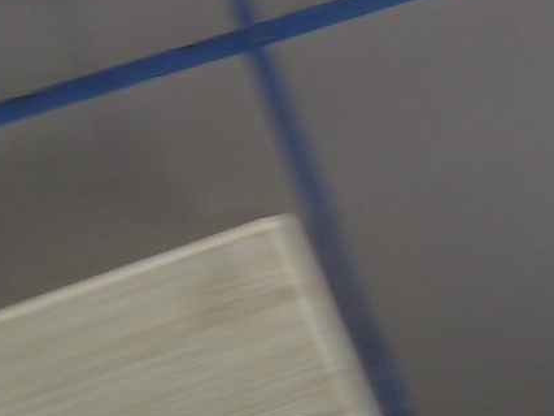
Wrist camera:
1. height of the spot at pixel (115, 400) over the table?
Its height is 15 mm.
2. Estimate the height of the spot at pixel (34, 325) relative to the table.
It's 16 mm up.
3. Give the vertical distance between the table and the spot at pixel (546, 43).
It's 0 mm up.
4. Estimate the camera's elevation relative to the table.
It's 268 mm up.
